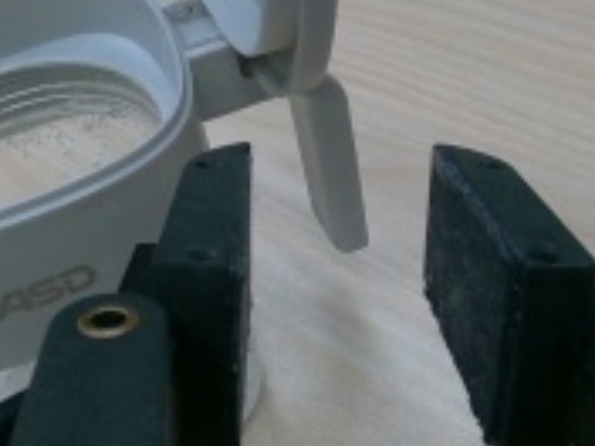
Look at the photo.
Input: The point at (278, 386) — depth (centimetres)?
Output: Its depth is about 20.5 cm.
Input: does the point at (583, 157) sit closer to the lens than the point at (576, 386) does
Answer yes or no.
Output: No
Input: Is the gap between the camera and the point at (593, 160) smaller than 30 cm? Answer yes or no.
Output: Yes
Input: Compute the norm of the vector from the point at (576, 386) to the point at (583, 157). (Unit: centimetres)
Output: The distance is about 19.1 cm.
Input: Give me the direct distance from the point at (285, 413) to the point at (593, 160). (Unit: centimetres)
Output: Around 13.6 cm, point to point.
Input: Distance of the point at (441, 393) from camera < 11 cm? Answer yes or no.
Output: No
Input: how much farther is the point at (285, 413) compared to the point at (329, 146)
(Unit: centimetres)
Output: My estimate is 3.5 cm.
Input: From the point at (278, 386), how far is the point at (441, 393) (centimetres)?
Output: Just about 4.3 cm.
